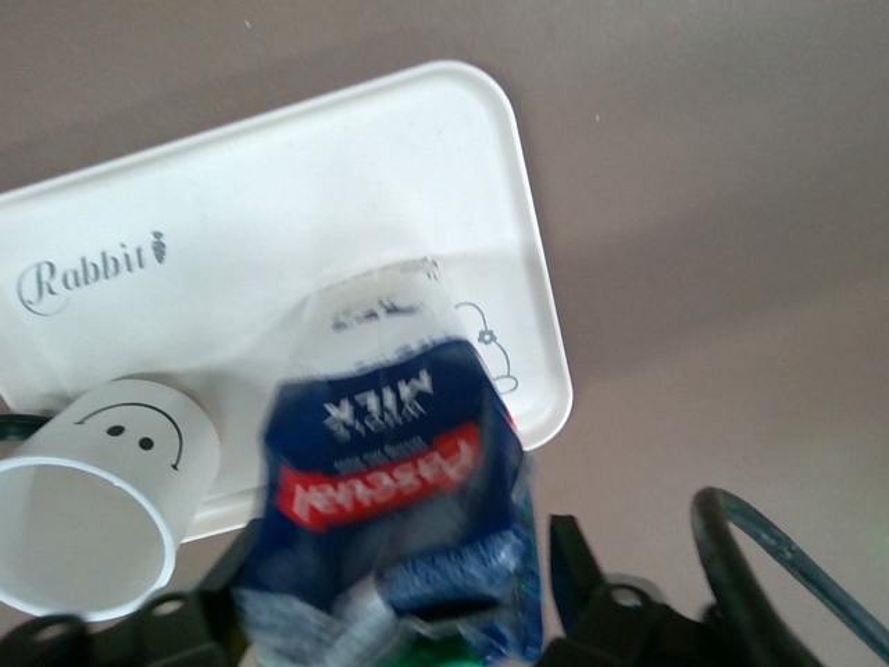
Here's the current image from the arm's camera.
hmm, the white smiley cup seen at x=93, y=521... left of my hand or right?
left
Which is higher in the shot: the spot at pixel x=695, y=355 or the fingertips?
the spot at pixel x=695, y=355
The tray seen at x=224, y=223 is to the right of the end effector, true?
no
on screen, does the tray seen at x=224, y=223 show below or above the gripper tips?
above
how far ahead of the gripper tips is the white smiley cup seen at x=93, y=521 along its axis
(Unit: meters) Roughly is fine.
0.11 meters
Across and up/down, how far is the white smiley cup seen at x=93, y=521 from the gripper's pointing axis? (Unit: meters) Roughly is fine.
0.18 meters to the left, 0.05 meters down
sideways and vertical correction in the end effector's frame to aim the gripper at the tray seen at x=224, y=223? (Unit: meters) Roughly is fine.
0.10 meters to the left, 0.10 meters up
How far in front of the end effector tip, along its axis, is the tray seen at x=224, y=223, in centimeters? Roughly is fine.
13 centimeters
